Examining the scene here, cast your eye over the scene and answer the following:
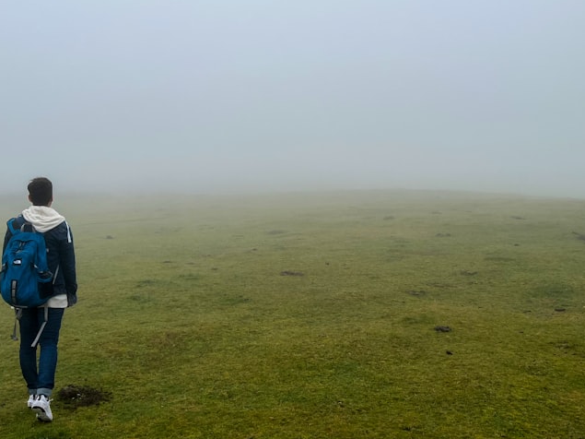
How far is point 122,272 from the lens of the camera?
37.0 ft

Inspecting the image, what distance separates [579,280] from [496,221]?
880 centimetres

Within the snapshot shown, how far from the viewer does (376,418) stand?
4.42 meters

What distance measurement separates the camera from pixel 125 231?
1980 centimetres

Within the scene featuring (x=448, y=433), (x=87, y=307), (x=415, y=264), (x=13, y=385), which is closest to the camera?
(x=448, y=433)

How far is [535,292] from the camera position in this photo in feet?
28.4

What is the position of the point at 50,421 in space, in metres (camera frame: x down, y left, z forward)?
(1.64, 1.96, 4.52)

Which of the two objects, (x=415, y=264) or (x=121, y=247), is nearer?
(x=415, y=264)

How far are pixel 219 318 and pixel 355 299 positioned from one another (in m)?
2.12

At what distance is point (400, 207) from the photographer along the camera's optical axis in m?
26.1

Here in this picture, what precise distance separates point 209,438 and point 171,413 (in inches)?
23.4

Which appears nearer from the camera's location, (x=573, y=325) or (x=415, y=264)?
(x=573, y=325)

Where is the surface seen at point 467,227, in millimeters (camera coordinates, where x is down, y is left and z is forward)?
(223, -5041, 16665)

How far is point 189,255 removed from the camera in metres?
13.6

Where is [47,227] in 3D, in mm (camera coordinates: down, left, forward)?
(67, 2033, 4578)

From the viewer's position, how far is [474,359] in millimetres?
5668

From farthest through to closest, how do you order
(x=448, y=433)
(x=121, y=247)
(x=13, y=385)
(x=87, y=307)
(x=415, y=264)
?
(x=121, y=247)
(x=415, y=264)
(x=87, y=307)
(x=13, y=385)
(x=448, y=433)

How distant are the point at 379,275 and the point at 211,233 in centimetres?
890

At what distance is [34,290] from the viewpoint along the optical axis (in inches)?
174

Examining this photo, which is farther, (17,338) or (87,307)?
(87,307)

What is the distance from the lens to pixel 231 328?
23.2ft

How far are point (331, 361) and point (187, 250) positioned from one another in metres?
9.24

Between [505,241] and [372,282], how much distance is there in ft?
18.5
